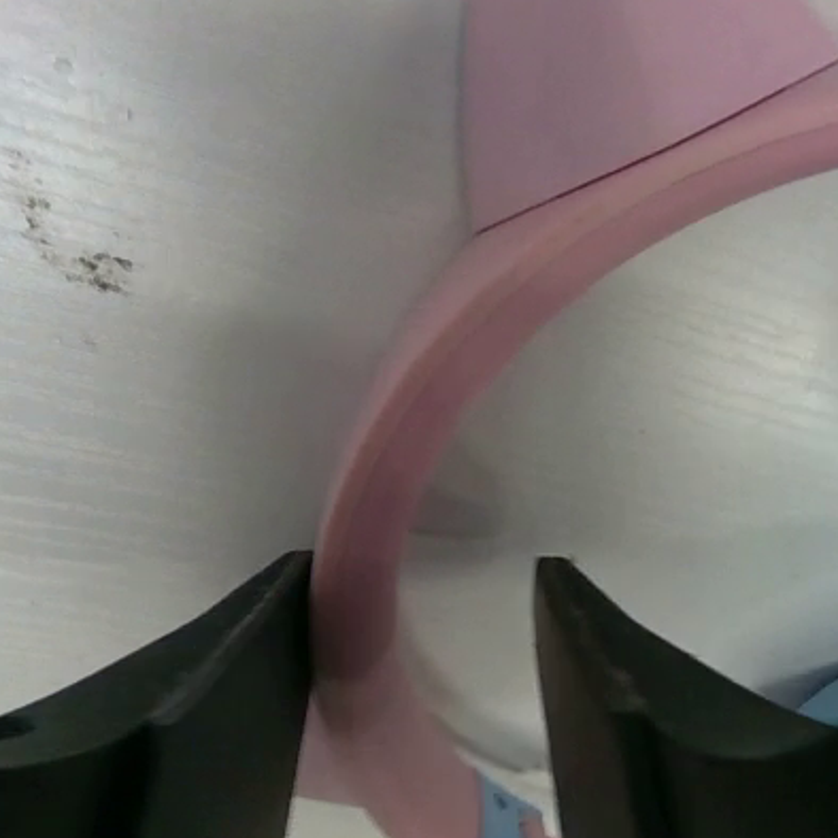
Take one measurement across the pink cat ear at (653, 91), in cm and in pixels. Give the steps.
True size ≈ 4.2 cm
Opposite edges: (464, 91), (779, 91)
Size in the image = 779 - 464 = 315 px
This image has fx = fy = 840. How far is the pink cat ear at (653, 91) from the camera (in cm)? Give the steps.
Depth = focal length · true size / size in the image = 840 · 4.2 / 315 = 11.2 cm
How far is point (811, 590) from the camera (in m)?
0.175
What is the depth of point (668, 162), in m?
0.108
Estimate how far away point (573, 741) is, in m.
0.109
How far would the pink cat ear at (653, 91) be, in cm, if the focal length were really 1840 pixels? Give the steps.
Depth = focal length · true size / size in the image = 1840 · 4.2 / 315 = 24.5 cm
